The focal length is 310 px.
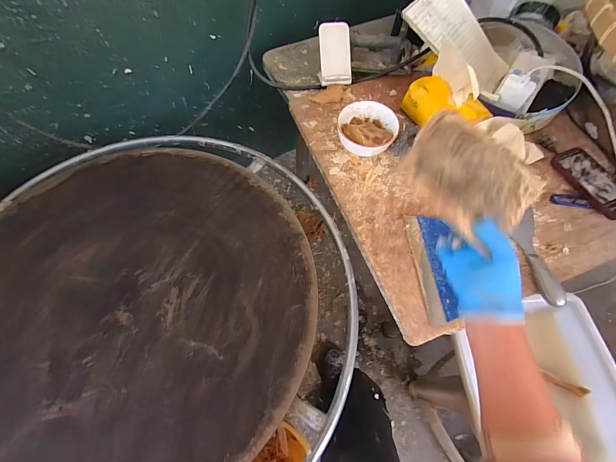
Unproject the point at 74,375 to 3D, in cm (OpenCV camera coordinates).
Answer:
(-32.4, 20.0, 43.3)

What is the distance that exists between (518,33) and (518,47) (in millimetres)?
30

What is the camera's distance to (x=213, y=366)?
0.443 meters

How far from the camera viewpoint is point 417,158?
0.378m

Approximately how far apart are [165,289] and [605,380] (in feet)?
2.667

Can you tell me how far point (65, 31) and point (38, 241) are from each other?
1.417 ft

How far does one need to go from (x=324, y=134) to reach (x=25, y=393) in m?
0.639

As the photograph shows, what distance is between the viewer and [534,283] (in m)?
0.524

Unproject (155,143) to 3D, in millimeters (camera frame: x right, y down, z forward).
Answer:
(-329, -188, 671)

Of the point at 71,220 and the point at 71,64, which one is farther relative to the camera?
the point at 71,64

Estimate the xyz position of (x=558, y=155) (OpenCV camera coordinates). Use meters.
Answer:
(0.521, -0.156, 0.650)

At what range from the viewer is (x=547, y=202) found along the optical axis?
1.976 ft

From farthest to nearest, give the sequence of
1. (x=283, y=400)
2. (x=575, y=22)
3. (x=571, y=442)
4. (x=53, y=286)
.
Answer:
(x=575, y=22), (x=53, y=286), (x=283, y=400), (x=571, y=442)

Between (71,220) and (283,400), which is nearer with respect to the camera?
(283,400)

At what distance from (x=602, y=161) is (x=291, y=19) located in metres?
0.820

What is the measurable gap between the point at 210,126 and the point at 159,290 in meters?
0.676

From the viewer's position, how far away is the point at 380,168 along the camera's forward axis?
622mm

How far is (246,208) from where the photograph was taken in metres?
0.554

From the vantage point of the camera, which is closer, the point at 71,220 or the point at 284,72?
the point at 71,220

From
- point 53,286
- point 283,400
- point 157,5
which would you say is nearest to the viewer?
point 283,400

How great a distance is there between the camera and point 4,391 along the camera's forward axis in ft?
1.395

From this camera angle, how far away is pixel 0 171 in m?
0.775

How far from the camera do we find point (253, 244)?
1.723 ft
